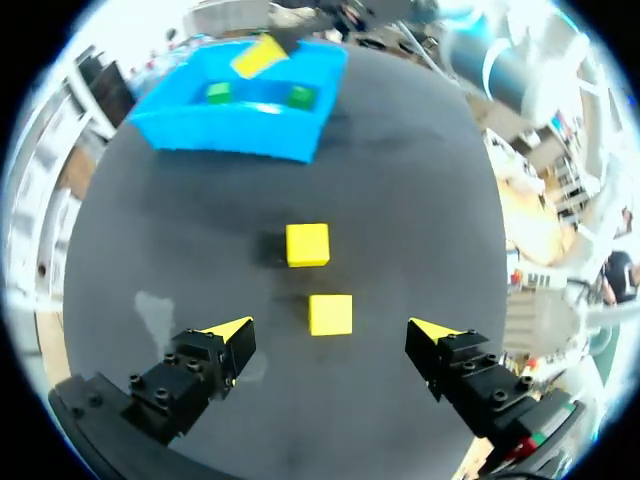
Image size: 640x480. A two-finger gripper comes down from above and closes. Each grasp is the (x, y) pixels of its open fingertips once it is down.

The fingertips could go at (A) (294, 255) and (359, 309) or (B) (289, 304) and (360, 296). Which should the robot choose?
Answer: B

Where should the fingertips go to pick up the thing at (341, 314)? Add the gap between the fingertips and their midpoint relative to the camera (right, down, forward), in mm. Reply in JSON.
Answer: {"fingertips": [[295, 313], [356, 312]], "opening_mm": 53, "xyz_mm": [-3, 59, 173]}

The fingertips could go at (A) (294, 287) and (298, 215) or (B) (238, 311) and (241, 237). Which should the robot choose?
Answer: A

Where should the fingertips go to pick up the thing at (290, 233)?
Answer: [[275, 250], [336, 249]]

